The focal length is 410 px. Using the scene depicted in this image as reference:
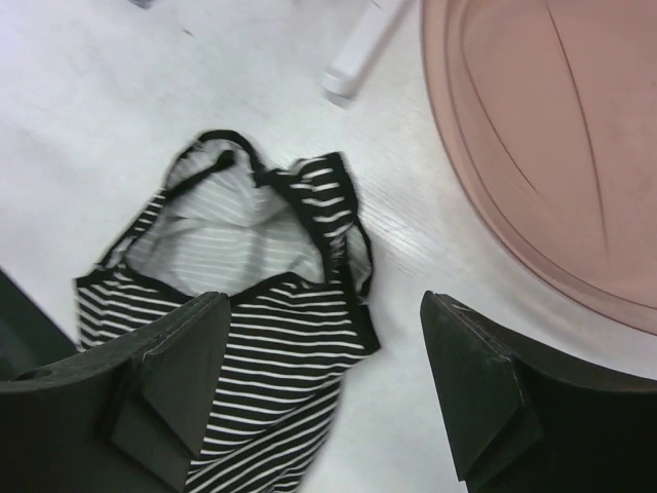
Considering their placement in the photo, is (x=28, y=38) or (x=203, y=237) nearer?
(x=203, y=237)

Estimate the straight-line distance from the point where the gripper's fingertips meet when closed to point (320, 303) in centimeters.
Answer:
19.8

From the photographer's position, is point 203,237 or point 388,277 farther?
point 203,237

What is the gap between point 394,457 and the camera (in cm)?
35.2

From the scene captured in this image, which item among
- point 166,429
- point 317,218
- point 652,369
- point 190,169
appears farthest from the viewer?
point 190,169

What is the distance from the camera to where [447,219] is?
0.37 metres

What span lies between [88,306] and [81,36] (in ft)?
1.08

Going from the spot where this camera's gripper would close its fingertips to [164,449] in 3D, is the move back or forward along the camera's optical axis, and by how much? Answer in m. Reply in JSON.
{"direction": "back", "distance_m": 0.054}

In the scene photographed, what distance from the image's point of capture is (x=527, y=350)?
88 millimetres

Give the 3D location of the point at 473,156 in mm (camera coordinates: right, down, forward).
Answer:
(102, -61, 279)

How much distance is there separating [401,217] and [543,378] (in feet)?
1.03

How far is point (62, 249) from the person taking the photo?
447 mm

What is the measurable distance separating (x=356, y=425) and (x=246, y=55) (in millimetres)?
391

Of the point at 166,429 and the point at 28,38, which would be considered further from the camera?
the point at 28,38

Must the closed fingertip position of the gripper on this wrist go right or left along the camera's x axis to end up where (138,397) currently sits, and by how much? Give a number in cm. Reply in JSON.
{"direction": "left", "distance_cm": 3.5}

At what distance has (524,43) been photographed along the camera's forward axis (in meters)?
0.37

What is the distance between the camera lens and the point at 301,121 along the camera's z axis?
41.3 cm

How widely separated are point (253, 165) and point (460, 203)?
0.20m

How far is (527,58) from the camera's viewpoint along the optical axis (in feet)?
1.22

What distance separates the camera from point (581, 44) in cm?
36.5

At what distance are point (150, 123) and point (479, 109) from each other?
34.6 cm

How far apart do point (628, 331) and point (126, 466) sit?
386 mm

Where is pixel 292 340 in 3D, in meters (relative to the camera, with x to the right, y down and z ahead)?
(-0.029, 0.080, 0.339)

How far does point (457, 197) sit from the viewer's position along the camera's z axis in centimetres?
37.3

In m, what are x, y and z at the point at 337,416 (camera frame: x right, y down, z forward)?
(0.010, 0.156, 0.366)

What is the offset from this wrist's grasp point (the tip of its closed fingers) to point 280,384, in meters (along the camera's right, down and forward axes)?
(-0.034, 0.094, 0.175)

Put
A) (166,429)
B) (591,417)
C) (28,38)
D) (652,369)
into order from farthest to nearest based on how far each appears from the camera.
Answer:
(28,38) > (652,369) > (166,429) > (591,417)
